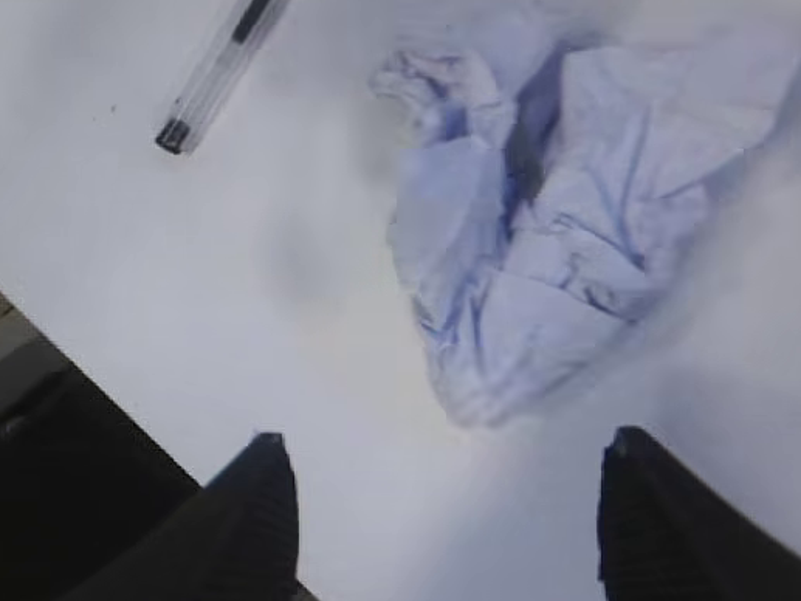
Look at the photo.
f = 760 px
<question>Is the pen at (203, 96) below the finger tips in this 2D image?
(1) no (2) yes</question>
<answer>1</answer>
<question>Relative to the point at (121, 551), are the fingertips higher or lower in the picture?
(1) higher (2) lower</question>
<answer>1</answer>
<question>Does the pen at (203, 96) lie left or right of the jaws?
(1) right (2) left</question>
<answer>2</answer>
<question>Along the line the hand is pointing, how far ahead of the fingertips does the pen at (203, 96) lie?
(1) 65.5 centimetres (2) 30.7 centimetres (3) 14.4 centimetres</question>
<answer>3</answer>
